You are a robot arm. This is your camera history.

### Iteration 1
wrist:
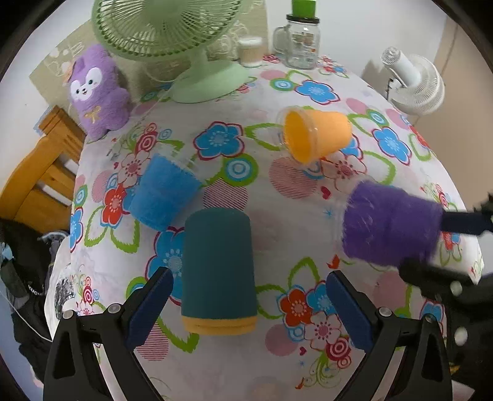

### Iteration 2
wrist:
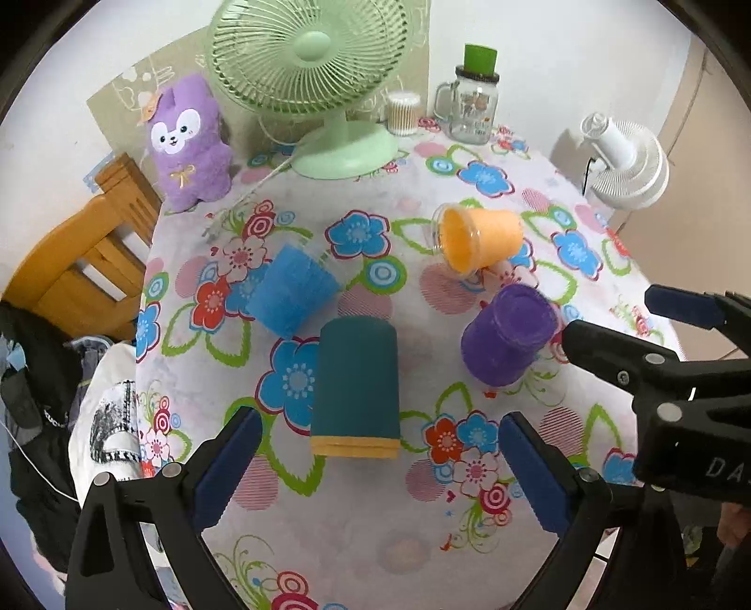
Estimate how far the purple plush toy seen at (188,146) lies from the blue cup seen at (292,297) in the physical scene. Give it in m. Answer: about 0.318 m
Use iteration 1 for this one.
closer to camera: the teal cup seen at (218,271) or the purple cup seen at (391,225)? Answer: the purple cup
